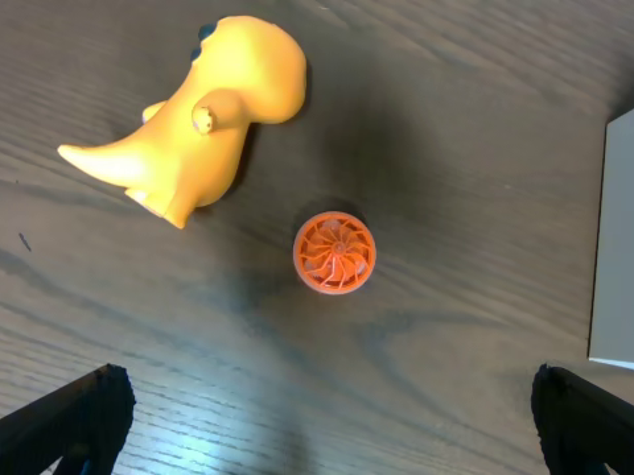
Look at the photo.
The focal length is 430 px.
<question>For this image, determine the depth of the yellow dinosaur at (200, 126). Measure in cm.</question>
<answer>about 21.1 cm</answer>
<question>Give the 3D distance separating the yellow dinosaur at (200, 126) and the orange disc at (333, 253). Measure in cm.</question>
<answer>about 10.5 cm</answer>
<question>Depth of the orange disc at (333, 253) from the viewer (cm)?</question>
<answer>about 26.0 cm</answer>
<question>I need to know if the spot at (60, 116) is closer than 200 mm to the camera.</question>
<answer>no</answer>
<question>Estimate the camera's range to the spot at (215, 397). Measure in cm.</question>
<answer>about 26.5 cm</answer>
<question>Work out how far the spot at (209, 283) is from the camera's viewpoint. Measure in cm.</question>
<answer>about 27.7 cm</answer>
